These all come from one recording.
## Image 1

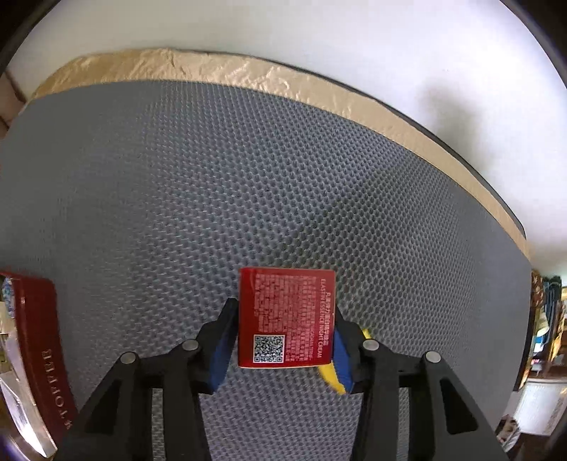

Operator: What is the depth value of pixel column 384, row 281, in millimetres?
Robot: 145 mm
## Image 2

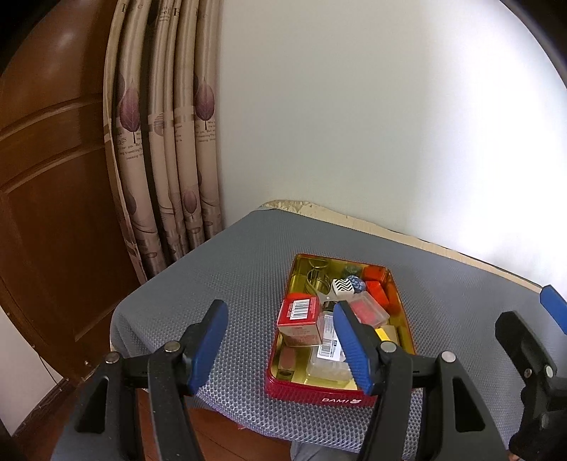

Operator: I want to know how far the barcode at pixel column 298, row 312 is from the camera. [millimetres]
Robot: 231 mm
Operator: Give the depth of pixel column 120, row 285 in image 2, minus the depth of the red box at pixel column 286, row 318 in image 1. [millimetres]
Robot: 592 mm
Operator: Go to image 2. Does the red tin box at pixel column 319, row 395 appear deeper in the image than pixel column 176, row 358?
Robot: yes
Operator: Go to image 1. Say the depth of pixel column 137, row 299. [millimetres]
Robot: 113 mm
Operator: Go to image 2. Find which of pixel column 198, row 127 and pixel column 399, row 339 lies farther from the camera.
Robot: pixel column 198, row 127
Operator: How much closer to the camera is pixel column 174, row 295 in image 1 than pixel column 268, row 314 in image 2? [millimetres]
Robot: 207 mm
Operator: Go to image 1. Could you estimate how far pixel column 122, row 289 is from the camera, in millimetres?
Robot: 111 mm
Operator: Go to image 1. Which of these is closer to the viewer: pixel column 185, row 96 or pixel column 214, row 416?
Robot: pixel column 214, row 416
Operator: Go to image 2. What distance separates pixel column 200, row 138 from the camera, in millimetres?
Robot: 692 mm
